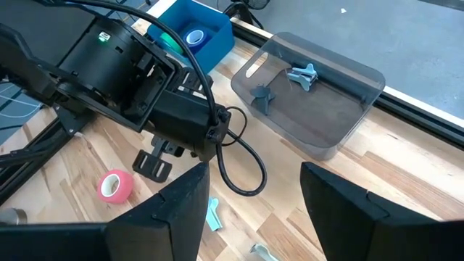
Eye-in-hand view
Q: Starting from the centre of the picture, which direction leads toward the tape roll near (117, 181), right or left?
[A] right
[B] left
A: [B]
Q: Compared with panning left, does panning the camera right carry less or more chance of the tape roll blocking the middle of the view?
[A] more
[B] less
A: [B]
